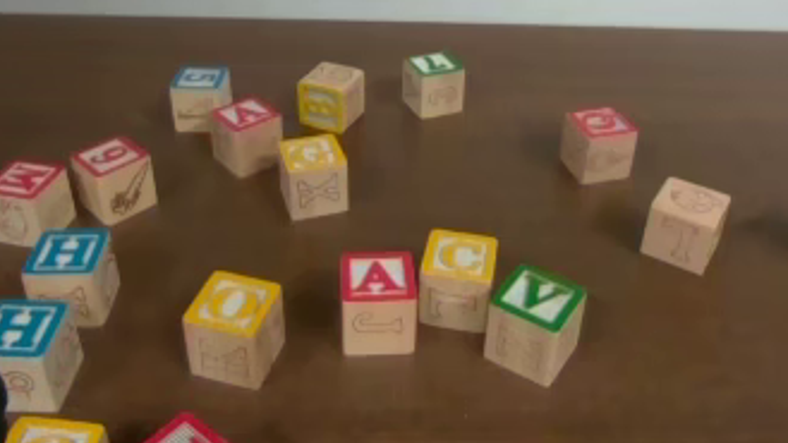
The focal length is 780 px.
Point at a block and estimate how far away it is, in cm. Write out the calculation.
Position in the image: (233, 317)
Edges: (184, 316), (284, 341)
Apparent size = sqrt((284 - 184)^2 + (341 - 316)^2) = 103 px
Real size ≈ 4.2 cm
Distance = focal length * real size / apparent size = 780 * 4.2 / 103 = 31.8 cm
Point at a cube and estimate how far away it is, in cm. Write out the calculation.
Position in the image: (537, 302)
Edges: (513, 369), (555, 275)
Apparent size = sqrt((555 - 513)^2 + (369 - 275)^2) = 103 px
Real size ≈ 4.1 cm
Distance = focal length * real size / apparent size = 780 * 4.1 / 103 = 31.0 cm
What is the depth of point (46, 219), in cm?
37.6
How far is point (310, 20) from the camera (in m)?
0.625
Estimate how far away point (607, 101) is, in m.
0.517
